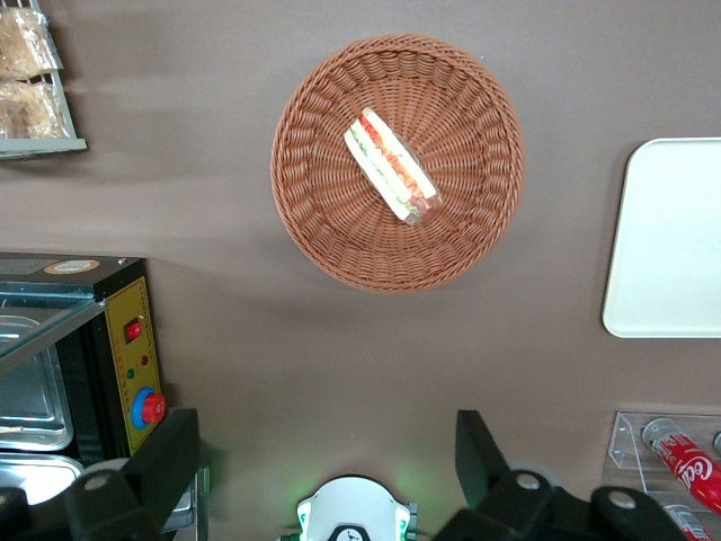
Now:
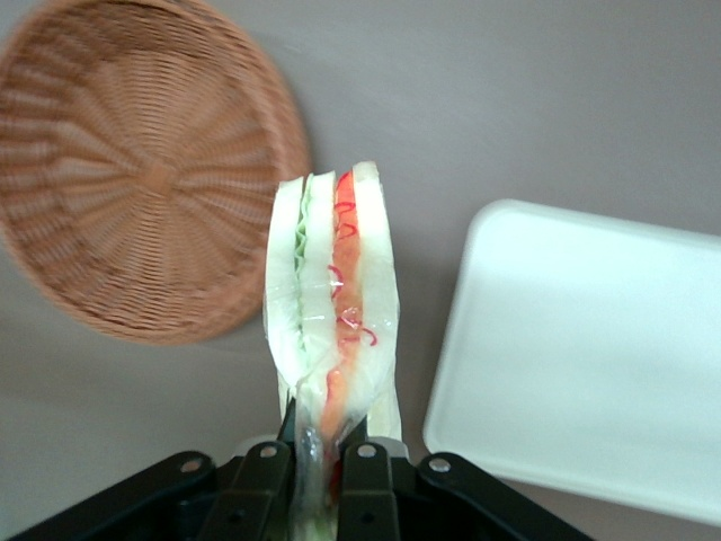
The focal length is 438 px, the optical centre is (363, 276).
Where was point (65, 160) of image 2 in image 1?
[317, 172]
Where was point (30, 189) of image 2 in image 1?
[300, 198]
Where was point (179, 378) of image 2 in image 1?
[411, 318]
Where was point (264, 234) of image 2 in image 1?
[477, 198]
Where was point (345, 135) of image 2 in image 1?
[525, 114]
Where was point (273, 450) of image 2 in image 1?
on the gripper
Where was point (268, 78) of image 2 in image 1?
[492, 85]
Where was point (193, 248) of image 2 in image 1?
[420, 218]
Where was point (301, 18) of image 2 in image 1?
[486, 33]
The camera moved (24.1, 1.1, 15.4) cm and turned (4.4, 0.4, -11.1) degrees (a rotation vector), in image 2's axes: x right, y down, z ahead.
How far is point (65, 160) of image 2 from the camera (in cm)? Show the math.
Match in image 1: (317, 172)
Lens distortion: small
With the camera's turn undone = (317, 172) rotated by (-4.4, -0.4, 11.1) degrees = (332, 200)
Shift in x = 332 - 65 = 267 px
Pixels from centre = 332 - 363 = -31 px
Depth = (focal length · move right - pixels from centre · move ahead) / shift = (438 · 24.1 - (-31) · 15.4) / 267 = (10555.8 - (-477.4)) / 267 = 11033.2 / 267 = 41.3 cm
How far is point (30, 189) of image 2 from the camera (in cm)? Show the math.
Match in image 1: (300, 198)
Lens distortion: small
With the camera's turn undone = (300, 198) rotated by (-4.4, -0.4, 11.1) degrees = (310, 221)
Shift in x = 310 - 30 = 280 px
Pixels from centre = 310 - 363 = -53 px
Depth = (focal length · move right - pixels from centre · move ahead) / shift = (438 · 24.1 - (-53) · 15.4) / 280 = (10555.8 - (-816.2)) / 280 = 11372 / 280 = 40.6 cm
